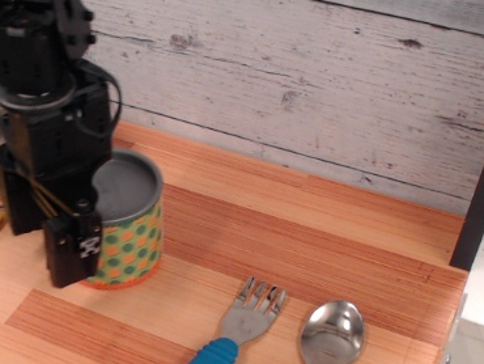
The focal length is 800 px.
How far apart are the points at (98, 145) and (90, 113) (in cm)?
2.1
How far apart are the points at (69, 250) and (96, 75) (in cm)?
9.1
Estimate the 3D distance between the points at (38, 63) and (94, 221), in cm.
8.6
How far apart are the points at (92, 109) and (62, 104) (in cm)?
1.8
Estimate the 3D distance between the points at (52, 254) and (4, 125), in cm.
8.4
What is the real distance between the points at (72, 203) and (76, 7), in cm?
9.3
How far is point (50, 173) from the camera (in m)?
0.412
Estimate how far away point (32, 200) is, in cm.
47.3
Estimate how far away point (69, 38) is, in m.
0.372
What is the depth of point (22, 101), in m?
0.380
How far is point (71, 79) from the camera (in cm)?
39.4
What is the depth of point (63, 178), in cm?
40.9
